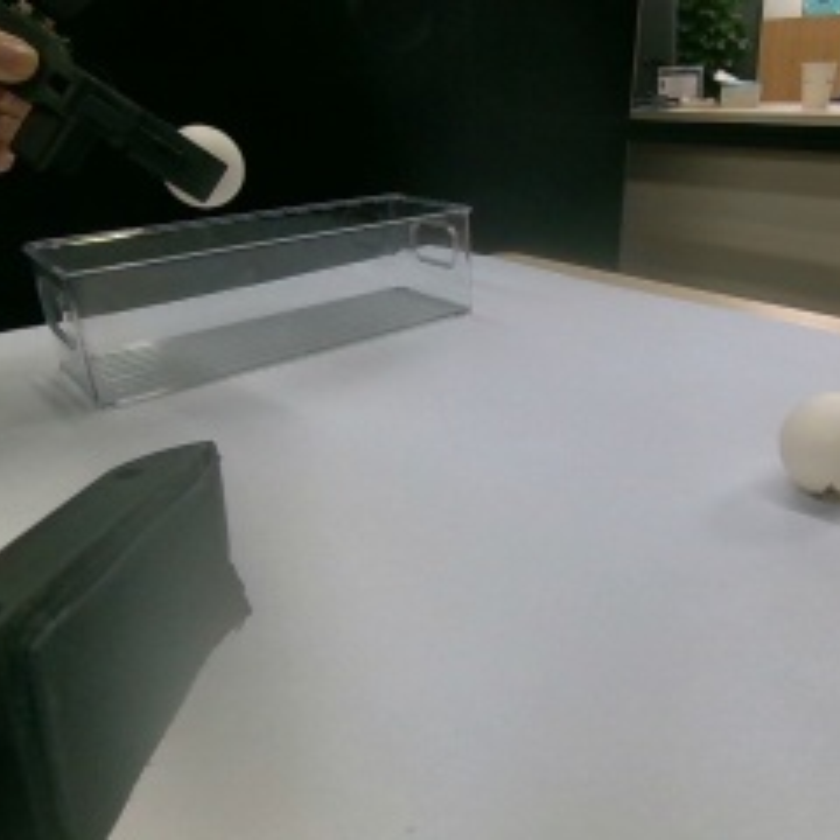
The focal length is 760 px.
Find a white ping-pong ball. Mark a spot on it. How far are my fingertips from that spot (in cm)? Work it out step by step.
Where the fingertips would meet: at (577, 463), depth ≈ 11.2 cm
White ping-pong ball: at (834, 428), depth ≈ 27.5 cm
Forward = object depth − fingertip depth = 27.5 − 11.2 = 16.3 cm
Right of the fingertips ≈ 10.6 cm
Down from the fingertips ≈ -0.3 cm
Distance = √(forward² + right² + down²) = √(16.3² + 10.6² + (-0.3)²) = 19.4 cm
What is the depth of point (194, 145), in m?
0.362
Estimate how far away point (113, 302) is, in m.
0.374
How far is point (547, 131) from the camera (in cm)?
122.9
